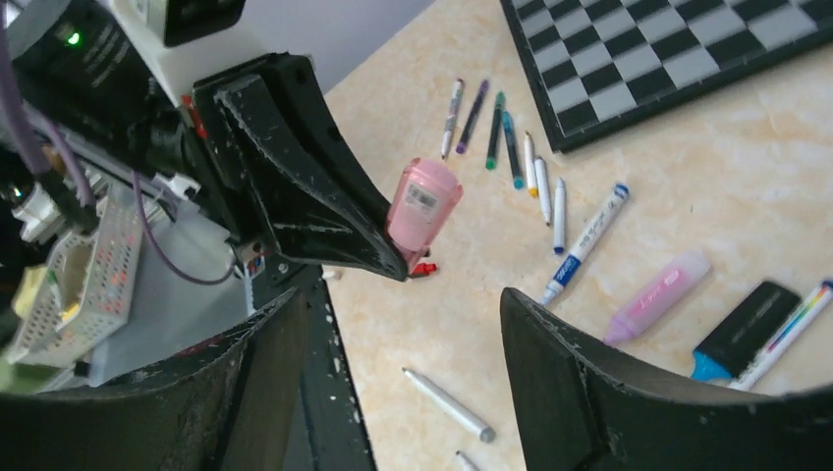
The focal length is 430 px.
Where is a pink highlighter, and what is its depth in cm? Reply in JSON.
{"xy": [684, 272], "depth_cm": 32.6}
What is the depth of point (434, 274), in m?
0.465
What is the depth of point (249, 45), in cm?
20.6
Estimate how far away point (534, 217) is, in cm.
43.2
